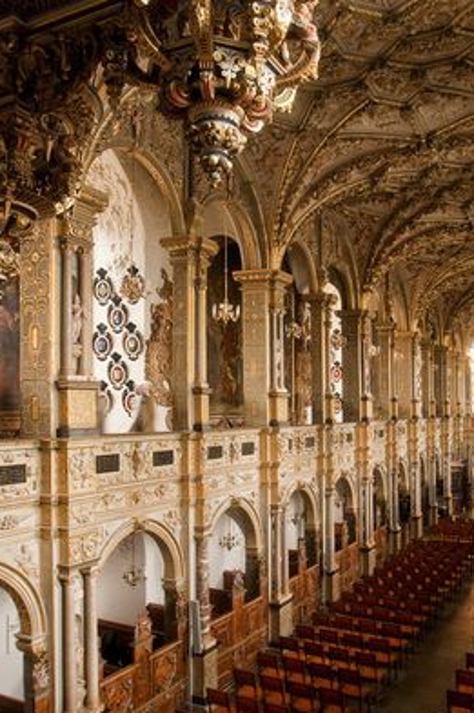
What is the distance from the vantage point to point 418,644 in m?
16.3

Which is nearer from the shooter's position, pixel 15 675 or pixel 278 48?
pixel 278 48

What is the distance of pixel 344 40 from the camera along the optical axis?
1103 centimetres

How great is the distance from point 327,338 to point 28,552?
11873mm

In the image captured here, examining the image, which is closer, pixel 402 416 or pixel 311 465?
pixel 311 465

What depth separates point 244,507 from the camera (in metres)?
14.4

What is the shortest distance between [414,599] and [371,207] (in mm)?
11225

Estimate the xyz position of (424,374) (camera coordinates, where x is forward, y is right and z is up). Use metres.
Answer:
(32.91, 9.50, -0.92)

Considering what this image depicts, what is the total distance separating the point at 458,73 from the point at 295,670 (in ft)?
38.3

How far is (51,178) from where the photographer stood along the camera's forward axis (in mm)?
4359

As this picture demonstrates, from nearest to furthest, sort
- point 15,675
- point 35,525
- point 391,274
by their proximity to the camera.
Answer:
point 35,525 < point 15,675 < point 391,274

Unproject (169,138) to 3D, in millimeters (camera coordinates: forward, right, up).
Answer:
(12282, -1229, 4043)

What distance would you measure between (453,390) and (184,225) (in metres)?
29.3

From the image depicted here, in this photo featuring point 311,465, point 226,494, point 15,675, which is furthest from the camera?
point 311,465

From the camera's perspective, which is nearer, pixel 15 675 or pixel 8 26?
pixel 8 26

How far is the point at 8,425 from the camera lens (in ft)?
32.4

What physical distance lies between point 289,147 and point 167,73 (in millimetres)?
11631

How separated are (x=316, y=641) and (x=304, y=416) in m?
6.62

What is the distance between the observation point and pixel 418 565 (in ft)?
66.8

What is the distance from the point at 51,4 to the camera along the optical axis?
342 centimetres

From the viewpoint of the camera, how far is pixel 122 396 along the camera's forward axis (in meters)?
12.5

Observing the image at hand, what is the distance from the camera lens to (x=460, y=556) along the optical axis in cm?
2244

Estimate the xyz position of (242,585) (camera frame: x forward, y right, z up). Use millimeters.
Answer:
(14613, 140, -5059)
